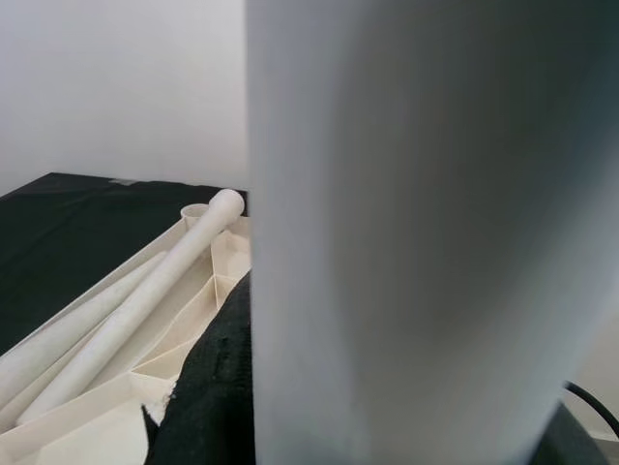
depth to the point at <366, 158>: 5.3 centimeters.
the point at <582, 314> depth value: 6.3 centimeters.
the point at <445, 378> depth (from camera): 6.2 centimeters.
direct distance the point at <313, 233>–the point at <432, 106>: 2.4 centimeters.
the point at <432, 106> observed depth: 4.9 centimeters.
